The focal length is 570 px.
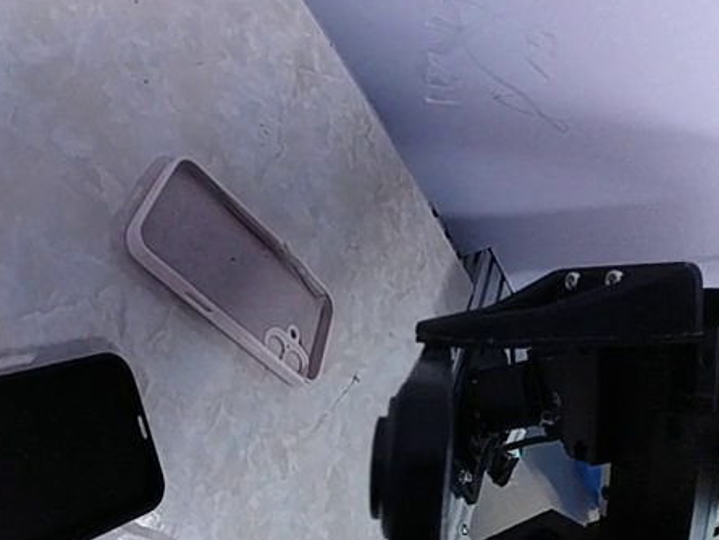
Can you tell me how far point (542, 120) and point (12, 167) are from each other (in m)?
0.508

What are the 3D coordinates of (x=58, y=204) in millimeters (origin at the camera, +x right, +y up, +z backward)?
(-146, 33, -251)

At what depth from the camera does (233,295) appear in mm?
330

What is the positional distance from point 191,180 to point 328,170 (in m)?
0.150

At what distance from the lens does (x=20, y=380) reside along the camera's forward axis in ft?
0.675

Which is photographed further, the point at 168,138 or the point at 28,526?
the point at 168,138

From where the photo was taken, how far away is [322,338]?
37.7cm

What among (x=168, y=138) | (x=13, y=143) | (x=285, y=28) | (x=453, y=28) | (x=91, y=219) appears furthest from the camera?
(x=453, y=28)

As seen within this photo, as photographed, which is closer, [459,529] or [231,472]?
[231,472]

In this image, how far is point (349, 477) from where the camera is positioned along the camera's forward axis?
365 millimetres

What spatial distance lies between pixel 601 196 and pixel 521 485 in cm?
33.7

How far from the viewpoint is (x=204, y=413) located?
28.8 centimetres

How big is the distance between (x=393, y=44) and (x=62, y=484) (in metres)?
0.523

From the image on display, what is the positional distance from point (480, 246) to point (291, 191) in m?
0.351

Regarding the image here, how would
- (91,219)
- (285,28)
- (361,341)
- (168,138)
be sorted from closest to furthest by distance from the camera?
(91,219) < (168,138) < (361,341) < (285,28)

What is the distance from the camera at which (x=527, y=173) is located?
619 millimetres

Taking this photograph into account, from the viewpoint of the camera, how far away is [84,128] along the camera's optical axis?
0.898 ft

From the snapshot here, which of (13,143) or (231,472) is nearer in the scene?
(13,143)

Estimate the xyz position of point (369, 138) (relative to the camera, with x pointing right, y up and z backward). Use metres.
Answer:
(0.009, 0.123, -0.525)

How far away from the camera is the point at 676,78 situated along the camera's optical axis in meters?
0.495

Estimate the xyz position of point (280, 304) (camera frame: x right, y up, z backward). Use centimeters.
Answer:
(-5.0, -2.2, -36.0)

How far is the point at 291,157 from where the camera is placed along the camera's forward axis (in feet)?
1.368

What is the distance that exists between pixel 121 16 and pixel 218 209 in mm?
140
